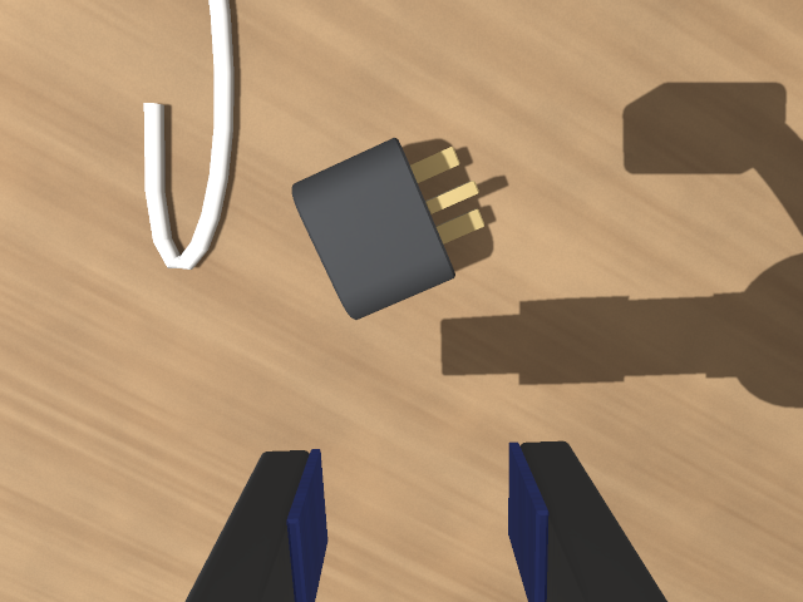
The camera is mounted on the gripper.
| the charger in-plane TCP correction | 0.9 cm to the left, 5.1 cm up. |
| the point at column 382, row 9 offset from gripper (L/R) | 1.0 cm to the left. |
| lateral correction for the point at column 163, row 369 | Left. |
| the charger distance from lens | 15.0 cm. |
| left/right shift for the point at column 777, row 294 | 13.6 cm to the right. |
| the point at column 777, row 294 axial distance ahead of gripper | 9.5 cm. |
